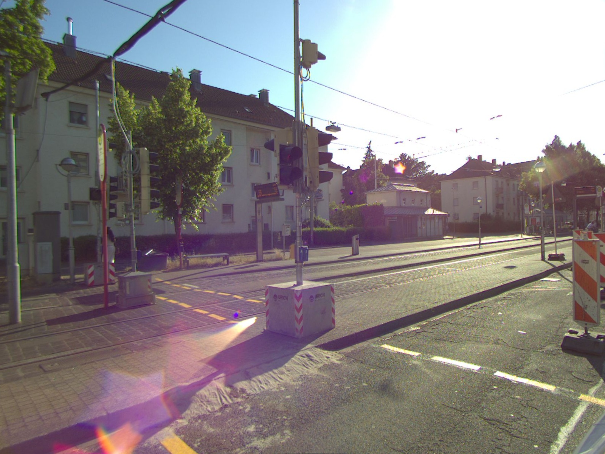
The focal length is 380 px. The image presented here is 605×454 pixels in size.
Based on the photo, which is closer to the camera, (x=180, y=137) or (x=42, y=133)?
(x=180, y=137)

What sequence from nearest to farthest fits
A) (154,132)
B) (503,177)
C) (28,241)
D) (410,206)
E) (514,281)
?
(514,281)
(28,241)
(154,132)
(410,206)
(503,177)

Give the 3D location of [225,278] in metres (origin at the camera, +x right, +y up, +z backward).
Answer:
(-2.47, -1.60, -12.28)

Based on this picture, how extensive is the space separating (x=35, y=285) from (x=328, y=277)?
829cm

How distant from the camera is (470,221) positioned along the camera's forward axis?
6011 centimetres

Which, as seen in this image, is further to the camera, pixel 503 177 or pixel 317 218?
pixel 503 177

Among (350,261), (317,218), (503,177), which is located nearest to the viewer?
(350,261)

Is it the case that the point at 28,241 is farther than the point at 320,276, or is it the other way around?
the point at 28,241

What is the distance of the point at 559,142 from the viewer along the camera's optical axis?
57.7 m

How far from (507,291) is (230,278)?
800 cm

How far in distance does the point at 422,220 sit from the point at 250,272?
106 feet

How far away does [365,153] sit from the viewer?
7773 cm

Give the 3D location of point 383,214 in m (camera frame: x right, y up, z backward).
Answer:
(9.03, 1.29, -41.14)

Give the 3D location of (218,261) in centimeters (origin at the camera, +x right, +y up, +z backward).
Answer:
(-353, -141, -1606)

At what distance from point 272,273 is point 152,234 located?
11679 mm

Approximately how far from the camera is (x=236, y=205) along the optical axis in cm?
3070

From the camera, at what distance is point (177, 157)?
595 inches

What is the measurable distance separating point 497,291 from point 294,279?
516cm

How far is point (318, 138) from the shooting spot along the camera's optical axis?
5.38 metres

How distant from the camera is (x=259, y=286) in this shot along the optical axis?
9.83 metres

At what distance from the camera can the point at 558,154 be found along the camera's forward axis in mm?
58112

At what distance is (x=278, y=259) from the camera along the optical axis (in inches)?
669

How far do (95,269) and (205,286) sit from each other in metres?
3.52
